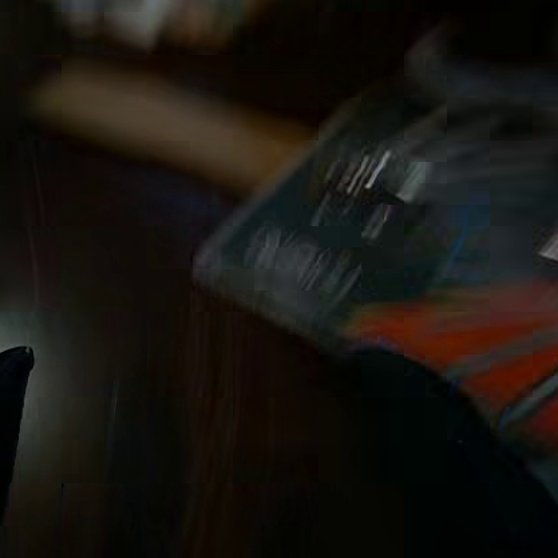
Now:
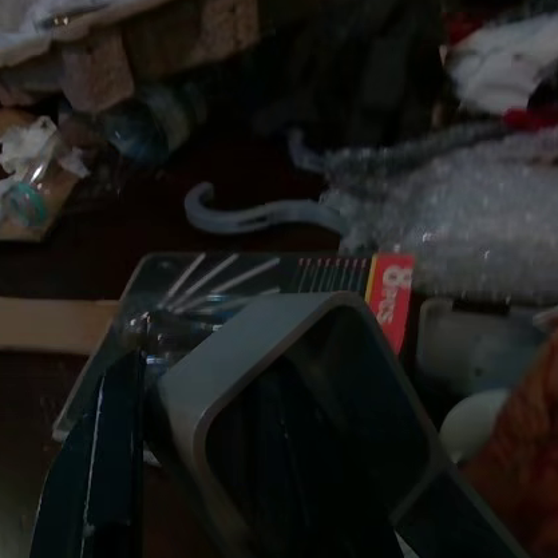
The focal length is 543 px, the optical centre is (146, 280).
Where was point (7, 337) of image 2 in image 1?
[163, 141]
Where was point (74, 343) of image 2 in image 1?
[244, 169]
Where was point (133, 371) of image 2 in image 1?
on the gripper
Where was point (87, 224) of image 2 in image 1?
[282, 38]
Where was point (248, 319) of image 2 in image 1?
on the gripper
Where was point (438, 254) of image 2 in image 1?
out of view
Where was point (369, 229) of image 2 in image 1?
out of view
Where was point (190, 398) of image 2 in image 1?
on the gripper
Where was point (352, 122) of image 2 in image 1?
out of view
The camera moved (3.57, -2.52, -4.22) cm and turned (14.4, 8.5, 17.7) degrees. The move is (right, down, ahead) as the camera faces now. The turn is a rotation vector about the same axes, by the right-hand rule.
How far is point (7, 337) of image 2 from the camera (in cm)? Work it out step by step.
In image 1: (163, 141)
Lens distortion: small
Without the rotation = (163, 141) rotated by (-14.4, -8.5, -17.7) degrees = (62, 291)
Parallax in x = 62 - 7 = 55 px
Pixels from centre = 62 - 146 = -84 px
Depth = (focal length * move right - pixels from centre * move ahead) / parallax = (543 * 3.57 - (-84) * (-4.22)) / 55 = (1938.51 - 354.48) / 55 = 1584.03 / 55 = 28.8 cm
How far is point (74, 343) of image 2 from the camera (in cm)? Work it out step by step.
In image 1: (244, 169)
Lens distortion: small
Without the rotation = (244, 169) rotated by (-14.4, -8.5, -17.7) degrees = (146, 294)
Parallax in x = 146 - 74 = 72 px
Pixels from centre = 146 - 146 = 0 px
Depth = (focal length * move right - pixels from centre * move ahead) / parallax = (543 * 3.57 - 0 * (-4.22)) / 72 = (1938.51 - 0) / 72 = 1938.51 / 72 = 26.9 cm
